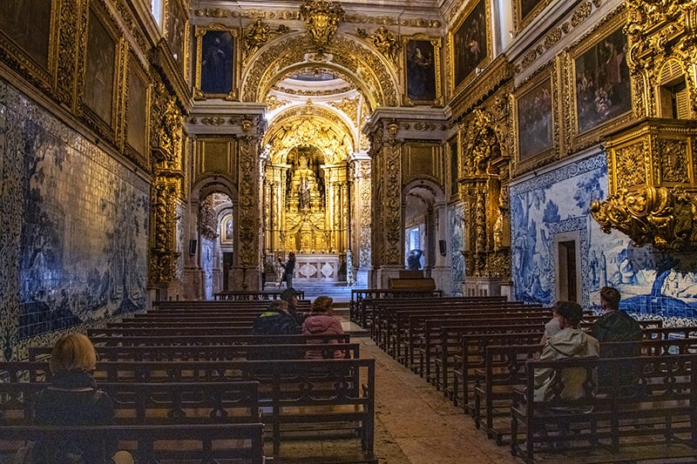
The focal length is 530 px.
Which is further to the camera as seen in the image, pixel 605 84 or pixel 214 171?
pixel 214 171

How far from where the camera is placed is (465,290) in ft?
55.4

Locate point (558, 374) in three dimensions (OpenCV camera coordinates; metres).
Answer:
(1.64, 1.12, 4.12)

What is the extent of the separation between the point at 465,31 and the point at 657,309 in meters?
12.2

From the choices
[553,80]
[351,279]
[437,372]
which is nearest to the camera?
[437,372]

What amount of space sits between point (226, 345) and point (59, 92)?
435cm

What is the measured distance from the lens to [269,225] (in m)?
30.0

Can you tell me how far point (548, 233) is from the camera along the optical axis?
12.0 meters

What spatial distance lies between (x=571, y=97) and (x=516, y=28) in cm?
361

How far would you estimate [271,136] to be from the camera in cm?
2909

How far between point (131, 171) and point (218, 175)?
786 centimetres

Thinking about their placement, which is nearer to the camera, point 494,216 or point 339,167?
point 494,216

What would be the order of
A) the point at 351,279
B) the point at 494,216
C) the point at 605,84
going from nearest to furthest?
1. the point at 605,84
2. the point at 494,216
3. the point at 351,279

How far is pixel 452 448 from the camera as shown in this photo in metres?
4.57

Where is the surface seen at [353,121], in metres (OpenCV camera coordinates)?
(0.25, -5.76, 27.41)

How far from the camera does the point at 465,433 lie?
5000 millimetres

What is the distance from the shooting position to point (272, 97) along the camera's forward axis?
26.9 meters

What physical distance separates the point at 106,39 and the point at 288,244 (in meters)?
21.6

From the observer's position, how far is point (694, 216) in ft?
23.4

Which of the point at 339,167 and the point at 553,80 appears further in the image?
the point at 339,167

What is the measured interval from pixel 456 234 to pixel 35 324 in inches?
554

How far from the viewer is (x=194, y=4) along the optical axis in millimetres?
18547

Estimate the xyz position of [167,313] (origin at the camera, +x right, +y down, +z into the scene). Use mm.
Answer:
(-3335, 1511, 9719)
